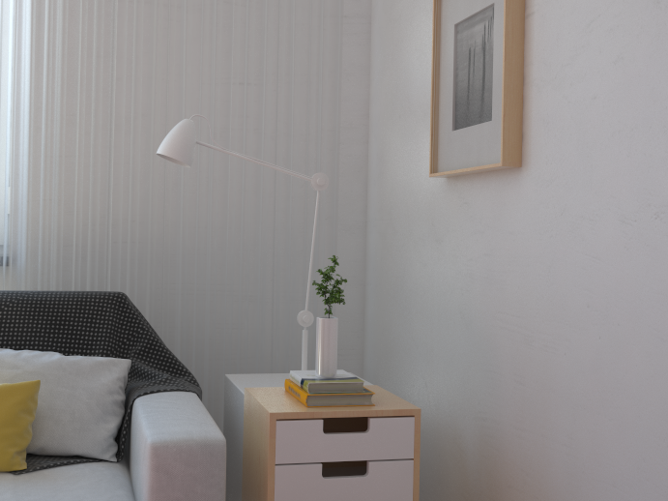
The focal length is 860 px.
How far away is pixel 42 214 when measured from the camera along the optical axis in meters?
2.69

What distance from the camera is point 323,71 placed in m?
2.95

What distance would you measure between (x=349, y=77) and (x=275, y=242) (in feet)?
2.13

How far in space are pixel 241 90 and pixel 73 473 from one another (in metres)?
1.39

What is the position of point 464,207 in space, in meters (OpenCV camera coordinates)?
(0.35, -0.11, 2.29)

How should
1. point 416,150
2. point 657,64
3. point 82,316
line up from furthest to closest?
point 416,150, point 82,316, point 657,64

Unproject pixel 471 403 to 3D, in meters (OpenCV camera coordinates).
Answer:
(0.35, 0.39, 2.24)

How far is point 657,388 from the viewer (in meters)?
1.53

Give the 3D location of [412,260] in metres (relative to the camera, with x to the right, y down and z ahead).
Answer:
(0.24, 0.03, 2.65)

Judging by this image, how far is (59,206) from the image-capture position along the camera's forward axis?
2.71 metres

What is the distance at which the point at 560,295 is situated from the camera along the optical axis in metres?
1.84

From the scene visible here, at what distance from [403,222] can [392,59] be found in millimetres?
558

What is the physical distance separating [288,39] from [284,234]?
0.66m

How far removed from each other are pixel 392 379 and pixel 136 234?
96 centimetres

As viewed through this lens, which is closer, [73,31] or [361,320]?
[73,31]

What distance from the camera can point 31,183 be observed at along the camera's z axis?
2675 millimetres

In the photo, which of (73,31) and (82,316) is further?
(73,31)

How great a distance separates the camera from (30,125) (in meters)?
2.69

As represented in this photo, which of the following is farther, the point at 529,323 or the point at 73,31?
the point at 73,31

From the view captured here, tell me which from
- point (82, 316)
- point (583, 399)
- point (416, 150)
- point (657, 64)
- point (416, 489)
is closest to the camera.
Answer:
point (657, 64)

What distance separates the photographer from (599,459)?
5.56 ft

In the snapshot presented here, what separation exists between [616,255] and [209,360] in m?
1.58

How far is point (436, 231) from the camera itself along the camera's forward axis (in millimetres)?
2470
